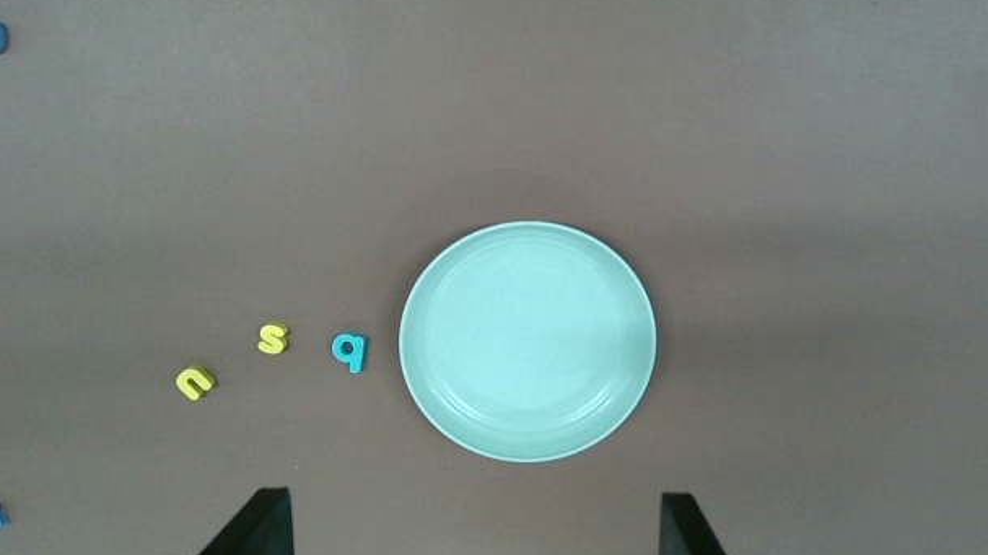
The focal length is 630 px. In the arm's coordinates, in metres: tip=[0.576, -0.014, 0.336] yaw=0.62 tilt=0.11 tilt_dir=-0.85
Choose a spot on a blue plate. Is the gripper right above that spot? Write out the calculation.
Blue plate: pixel (528, 327)
Going straight down, the gripper lands at: (499, 257)
Offset right in the image ≈ 0.021 m
Offset up in the image ≈ -0.059 m
Image right, in the arm's axes = (cos(yaw), sin(yaw)) = (cos(0.62), sin(0.62)) = (0.814, 0.581)
Image up, in the arm's axes = (-sin(yaw), cos(yaw)) = (-0.581, 0.814)
Move = offset right * image right + offset up * image up = 0.021 * (0.814, 0.581) + (-0.059) * (-0.581, 0.814) = (0.051, -0.036) m
Target = tip + move = (0.576, -0.014) + (0.051, -0.036) = (0.627, -0.050) m
Length of the move = sqrt(0.051^2 + (-0.036)^2) = 0.062 m
Lined up (within 0.02 m)? 0.062 >= 0.02, so no
